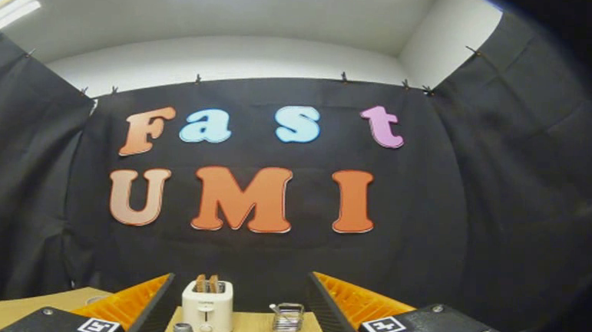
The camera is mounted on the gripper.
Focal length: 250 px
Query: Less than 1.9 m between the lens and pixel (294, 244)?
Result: yep
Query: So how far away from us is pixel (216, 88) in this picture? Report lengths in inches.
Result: Somewhere near 43.8 in.
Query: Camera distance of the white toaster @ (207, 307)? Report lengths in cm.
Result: Depth: 49.2 cm.
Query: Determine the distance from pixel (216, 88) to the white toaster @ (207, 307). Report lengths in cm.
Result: That's roughly 105.1 cm.
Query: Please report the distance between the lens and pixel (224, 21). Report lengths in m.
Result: Roughly 1.340 m.
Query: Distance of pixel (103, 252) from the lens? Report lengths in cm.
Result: That's 80.1 cm.
